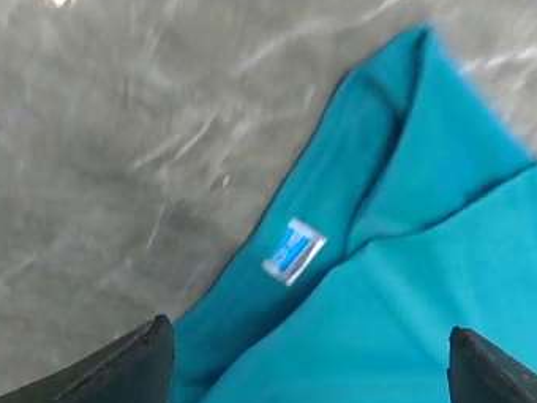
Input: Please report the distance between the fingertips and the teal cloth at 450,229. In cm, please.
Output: Measured at the fingertips, my distance to the teal cloth at 450,229 is 17.6 cm.
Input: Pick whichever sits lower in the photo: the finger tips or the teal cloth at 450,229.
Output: The finger tips are lower in the photo.
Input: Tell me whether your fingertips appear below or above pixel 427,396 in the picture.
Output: In the picture, the fingertips are above pixel 427,396.
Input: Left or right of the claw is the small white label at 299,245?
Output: In this image, the small white label at 299,245 sits on the gripper's left.
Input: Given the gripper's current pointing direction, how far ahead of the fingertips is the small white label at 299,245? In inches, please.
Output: The small white label at 299,245 lies ahead of the gripper tips, along the gripper axis, by 4.1 in.
